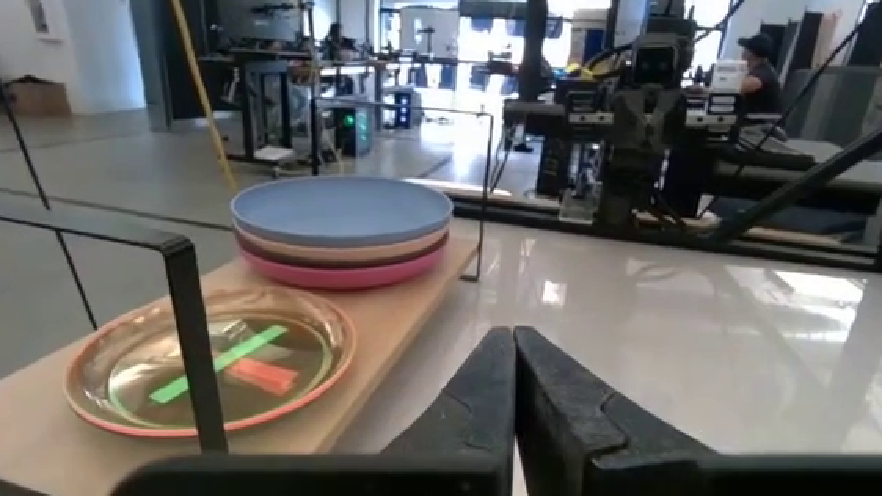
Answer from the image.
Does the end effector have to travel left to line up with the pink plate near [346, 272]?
Yes
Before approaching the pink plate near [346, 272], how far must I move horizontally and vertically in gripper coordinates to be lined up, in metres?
Shift 0.108 metres left and 0.088 metres down.
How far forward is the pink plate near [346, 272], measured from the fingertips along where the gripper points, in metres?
Something like 0.283 metres.
